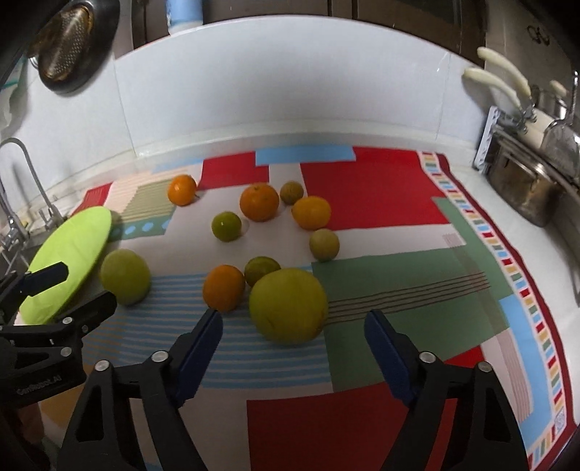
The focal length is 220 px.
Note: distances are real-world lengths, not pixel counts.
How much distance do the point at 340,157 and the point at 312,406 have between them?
0.327m

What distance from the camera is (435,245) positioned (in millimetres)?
206

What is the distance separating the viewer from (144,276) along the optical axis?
162mm

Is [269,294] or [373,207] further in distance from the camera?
[373,207]

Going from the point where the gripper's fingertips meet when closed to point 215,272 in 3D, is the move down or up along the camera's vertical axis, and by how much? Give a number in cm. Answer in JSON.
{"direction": "up", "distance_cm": 2.0}

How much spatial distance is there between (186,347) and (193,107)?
0.358 meters

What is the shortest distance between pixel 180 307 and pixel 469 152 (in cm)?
58.7

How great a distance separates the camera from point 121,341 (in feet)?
0.448

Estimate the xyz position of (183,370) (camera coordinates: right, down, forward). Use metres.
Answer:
(-0.039, 0.043, 0.064)

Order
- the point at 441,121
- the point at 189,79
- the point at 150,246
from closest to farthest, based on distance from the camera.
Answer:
the point at 150,246
the point at 189,79
the point at 441,121

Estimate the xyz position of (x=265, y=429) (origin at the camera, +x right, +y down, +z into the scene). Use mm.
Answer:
(-17, 110, 103)

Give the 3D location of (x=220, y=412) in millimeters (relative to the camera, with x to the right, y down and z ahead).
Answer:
(-47, 105, 109)

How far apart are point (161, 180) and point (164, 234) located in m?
0.141

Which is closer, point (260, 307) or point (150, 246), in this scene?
point (260, 307)

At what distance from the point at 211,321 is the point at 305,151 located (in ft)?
1.018

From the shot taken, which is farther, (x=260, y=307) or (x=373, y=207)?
(x=373, y=207)

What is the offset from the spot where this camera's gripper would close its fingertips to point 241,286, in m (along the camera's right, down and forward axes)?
(-0.037, -0.010, 0.025)

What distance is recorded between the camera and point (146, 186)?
0.303m

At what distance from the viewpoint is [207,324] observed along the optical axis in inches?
3.62

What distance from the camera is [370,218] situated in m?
0.235

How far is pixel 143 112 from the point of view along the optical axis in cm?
26.3

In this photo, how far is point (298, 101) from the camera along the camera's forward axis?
0.981 feet

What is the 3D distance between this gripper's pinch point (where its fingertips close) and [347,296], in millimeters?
58

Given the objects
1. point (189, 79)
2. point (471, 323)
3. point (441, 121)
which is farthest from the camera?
point (441, 121)

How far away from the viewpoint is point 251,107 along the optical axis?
29.8cm

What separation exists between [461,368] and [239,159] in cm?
35.5

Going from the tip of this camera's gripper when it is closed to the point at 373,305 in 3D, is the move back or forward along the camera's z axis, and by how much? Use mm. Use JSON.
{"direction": "forward", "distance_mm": 34}
